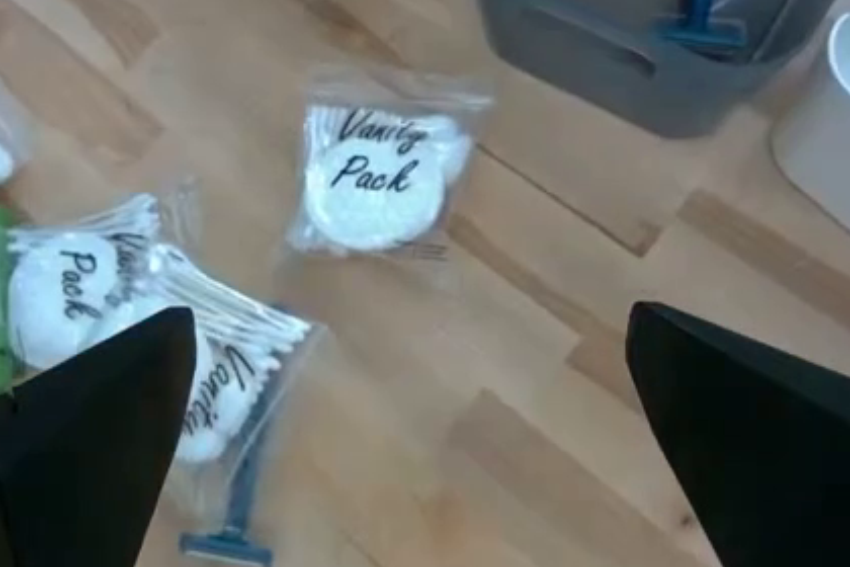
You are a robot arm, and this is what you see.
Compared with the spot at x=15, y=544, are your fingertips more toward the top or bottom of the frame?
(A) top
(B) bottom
(A) top
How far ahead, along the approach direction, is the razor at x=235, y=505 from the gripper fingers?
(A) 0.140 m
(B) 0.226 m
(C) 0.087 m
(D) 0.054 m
(A) 0.140 m
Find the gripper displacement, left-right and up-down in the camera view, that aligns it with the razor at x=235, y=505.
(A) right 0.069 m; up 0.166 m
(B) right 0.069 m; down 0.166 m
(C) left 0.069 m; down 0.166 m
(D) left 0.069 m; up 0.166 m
(C) left 0.069 m; down 0.166 m
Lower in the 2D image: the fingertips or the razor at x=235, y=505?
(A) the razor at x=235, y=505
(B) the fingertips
(A) the razor at x=235, y=505
